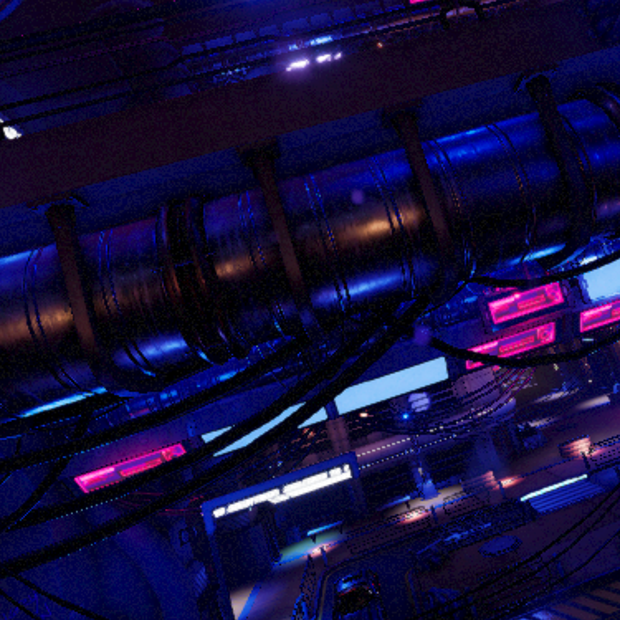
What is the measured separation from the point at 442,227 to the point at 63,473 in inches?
779

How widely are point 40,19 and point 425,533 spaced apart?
48.6 meters

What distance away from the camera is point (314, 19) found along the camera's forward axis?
53840mm

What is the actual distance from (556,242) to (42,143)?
538cm

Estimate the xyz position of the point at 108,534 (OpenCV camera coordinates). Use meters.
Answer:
(-2.30, 2.59, 6.95)

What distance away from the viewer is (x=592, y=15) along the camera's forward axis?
4996mm

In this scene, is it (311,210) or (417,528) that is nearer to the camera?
(311,210)

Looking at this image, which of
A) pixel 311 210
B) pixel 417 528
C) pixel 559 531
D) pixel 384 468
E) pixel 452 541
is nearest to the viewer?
pixel 311 210

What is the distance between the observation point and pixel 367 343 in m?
20.9

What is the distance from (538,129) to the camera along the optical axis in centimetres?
532

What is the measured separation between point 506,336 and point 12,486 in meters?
18.0

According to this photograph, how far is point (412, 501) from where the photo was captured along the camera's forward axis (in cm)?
3888

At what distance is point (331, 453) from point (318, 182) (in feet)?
121

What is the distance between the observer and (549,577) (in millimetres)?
19842

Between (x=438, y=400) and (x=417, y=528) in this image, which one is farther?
(x=438, y=400)

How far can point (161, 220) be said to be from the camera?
552 centimetres

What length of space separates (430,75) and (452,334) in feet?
52.9

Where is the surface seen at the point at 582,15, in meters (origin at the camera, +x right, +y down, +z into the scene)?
(2.89, -3.13, 4.99)

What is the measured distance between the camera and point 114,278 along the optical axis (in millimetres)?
5437

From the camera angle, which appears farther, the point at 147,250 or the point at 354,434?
the point at 354,434

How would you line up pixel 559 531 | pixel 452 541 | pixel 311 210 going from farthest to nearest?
1. pixel 452 541
2. pixel 559 531
3. pixel 311 210

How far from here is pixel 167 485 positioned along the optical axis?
955 inches

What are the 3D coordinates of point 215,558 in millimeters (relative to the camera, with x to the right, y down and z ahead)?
(-2886, 7947, 18840)
